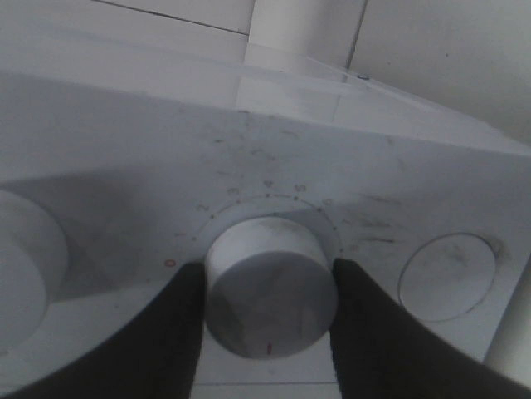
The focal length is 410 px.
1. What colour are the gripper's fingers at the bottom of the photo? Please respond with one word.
Black
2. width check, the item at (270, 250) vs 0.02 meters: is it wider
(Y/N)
Y
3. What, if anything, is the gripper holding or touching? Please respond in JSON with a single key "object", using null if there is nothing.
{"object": "round knob"}
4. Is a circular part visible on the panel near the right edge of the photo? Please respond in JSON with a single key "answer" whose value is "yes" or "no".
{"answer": "yes"}
